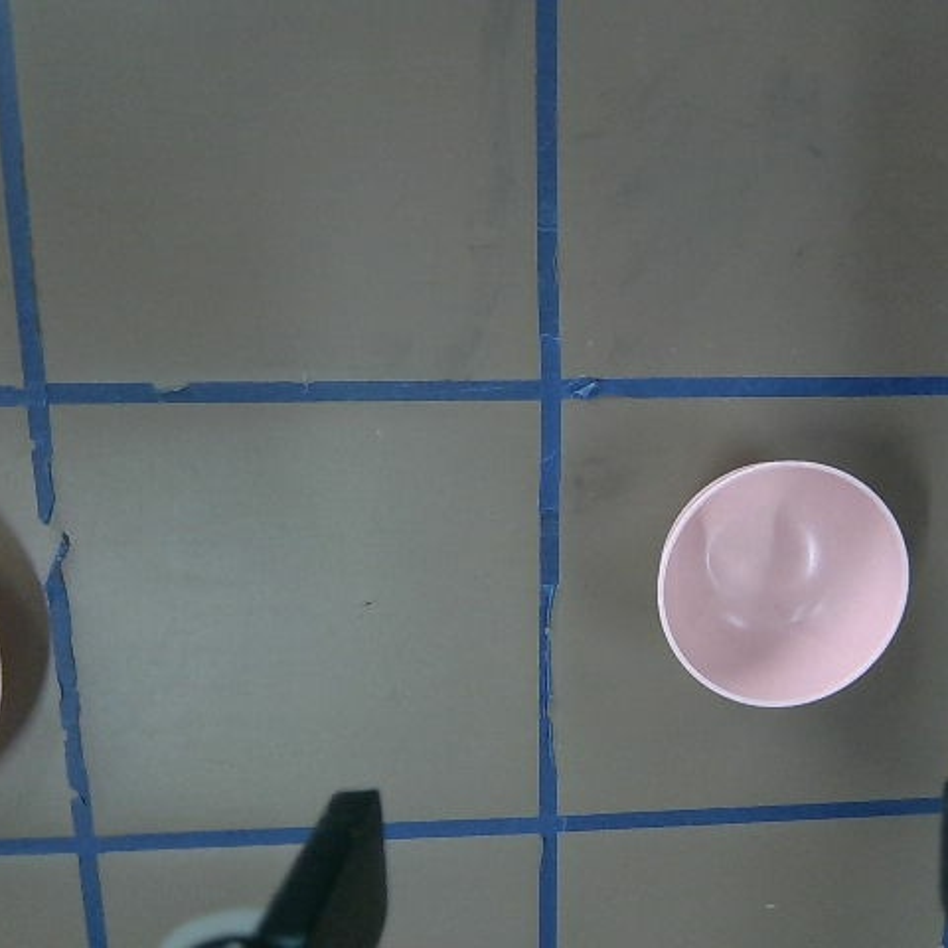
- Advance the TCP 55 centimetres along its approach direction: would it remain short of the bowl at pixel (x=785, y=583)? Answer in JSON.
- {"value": false}
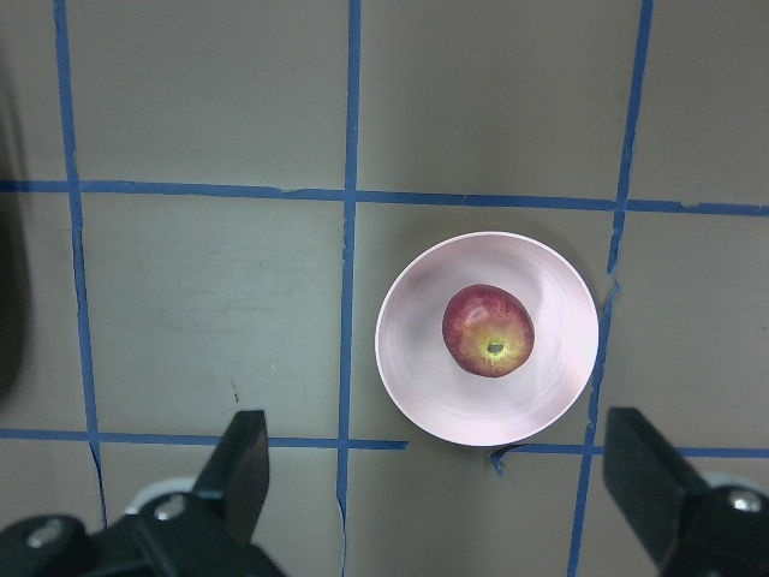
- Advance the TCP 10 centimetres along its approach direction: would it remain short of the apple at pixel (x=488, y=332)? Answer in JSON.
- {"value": true}
